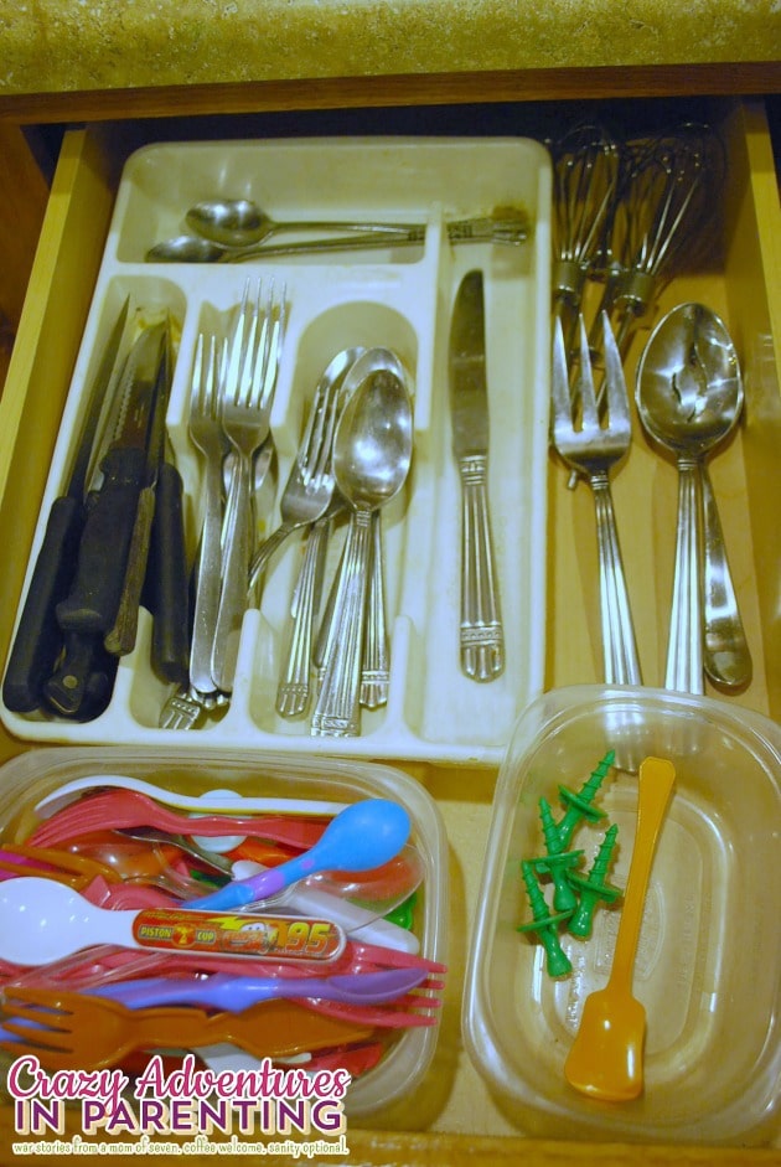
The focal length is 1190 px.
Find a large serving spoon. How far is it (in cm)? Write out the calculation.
Pixel: (693, 430)
Edge pixels: (686, 304), (701, 691)
Size in the image = sqrt((701 - 686)**2 + (691 - 304)**2) = 387 px
Actual size ~ 18.1 cm
Depth = focal length * actual size / size in the image = 1190 * 18.1 / 387 = 55.7 cm
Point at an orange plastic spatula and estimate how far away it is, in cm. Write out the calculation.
Pixel: (616, 1003)
Edge pixels: (601, 1098), (658, 758)
Size in the image = sqrt((658 - 601)**2 + (1098 - 758)**2) = 345 px
Actual size ~ 13.2 cm
Depth = focal length * actual size / size in the image = 1190 * 13.2 / 345 = 45.5 cm
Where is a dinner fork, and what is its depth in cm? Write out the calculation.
Pixel: (244, 443)
Edge pixels: (222, 688), (259, 283)
Size in the image = sqrt((259 - 222)**2 + (688 - 283)**2) = 407 px
Actual size ~ 19.2 cm
Depth = focal length * actual size / size in the image = 1190 * 19.2 / 407 = 56.1 cm
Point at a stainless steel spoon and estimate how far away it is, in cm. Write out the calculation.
Pixel: (363, 494)
Edge pixels: (334, 736), (386, 349)
Size in the image = sqrt((386 - 334)**2 + (736 - 349)**2) = 390 px
Actual size ~ 18.1 cm
Depth = focal length * actual size / size in the image = 1190 * 18.1 / 390 = 55.2 cm
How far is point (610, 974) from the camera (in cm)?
47.1
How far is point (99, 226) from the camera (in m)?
0.597
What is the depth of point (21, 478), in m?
0.529
